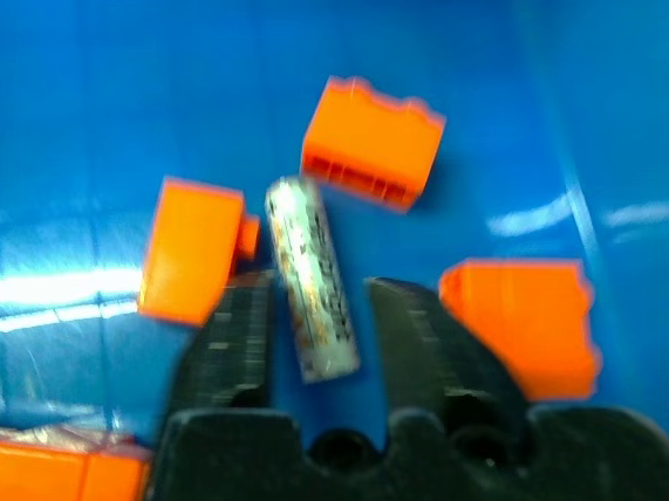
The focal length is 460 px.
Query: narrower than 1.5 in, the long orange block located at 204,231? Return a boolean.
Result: true
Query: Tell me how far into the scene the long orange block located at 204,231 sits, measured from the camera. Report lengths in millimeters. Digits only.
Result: 99
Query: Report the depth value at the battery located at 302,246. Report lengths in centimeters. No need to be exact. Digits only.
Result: 11
